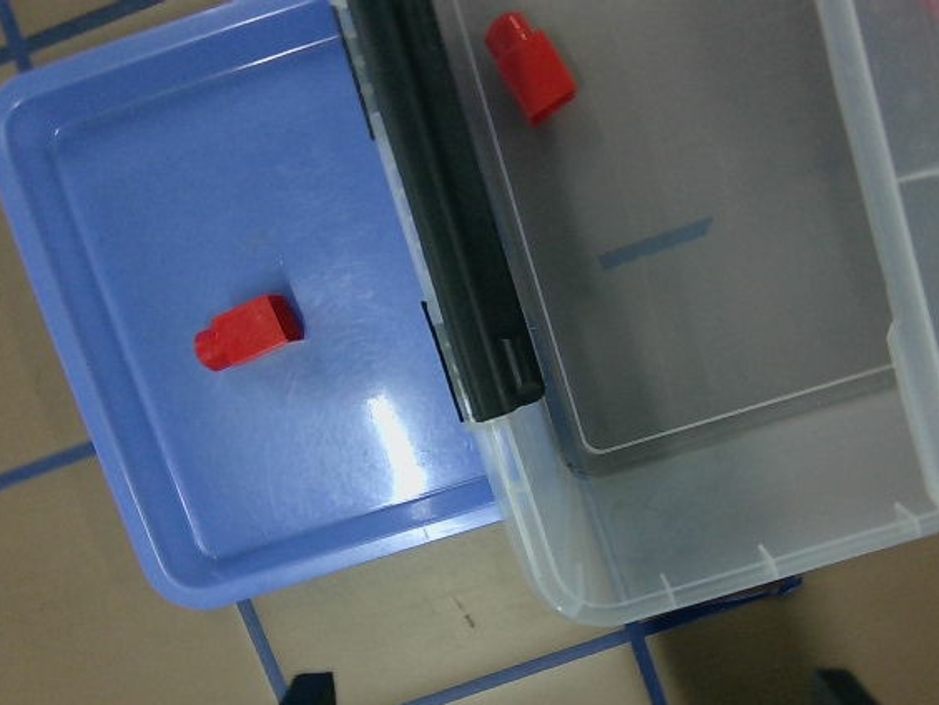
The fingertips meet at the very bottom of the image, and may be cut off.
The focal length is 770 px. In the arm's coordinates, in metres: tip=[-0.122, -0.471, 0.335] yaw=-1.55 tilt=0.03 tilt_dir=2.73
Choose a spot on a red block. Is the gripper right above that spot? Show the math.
Red block: at (263, 325)
Where the gripper would land: (550, 478)
Error right in the picture: about -0.167 m
Error up in the picture: about 0.063 m
Picture right, in the arm's axes = (cos(yaw), sin(yaw)) = (cos(-1.55), sin(-1.55)) = (0.021, -1.000)
Picture up, in the arm's axes = (-sin(yaw), cos(yaw)) = (1.000, 0.021)
Move = error right * picture right + error up * picture up = -0.167 * (0.021, -1.000) + 0.063 * (1.000, 0.021) = (0.059, 0.168) m
Goal = tip + move = (-0.122, -0.471) + (0.059, 0.168) = (-0.063, -0.303) m
Distance to move = sqrt(0.059^2 + 0.168^2) = 0.178 m
Lined up (within 0.02 m)? 0.178 >= 0.02, so no
